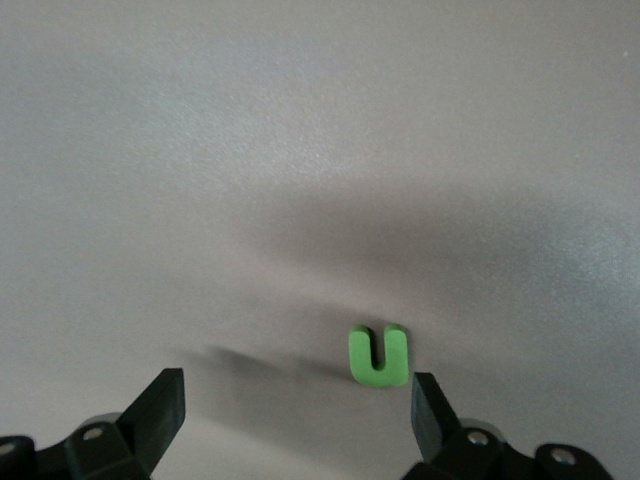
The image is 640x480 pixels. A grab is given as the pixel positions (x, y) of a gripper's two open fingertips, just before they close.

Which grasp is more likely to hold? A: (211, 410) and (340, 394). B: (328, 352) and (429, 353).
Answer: B

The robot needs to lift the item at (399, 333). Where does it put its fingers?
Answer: [[325, 353], [431, 353]]

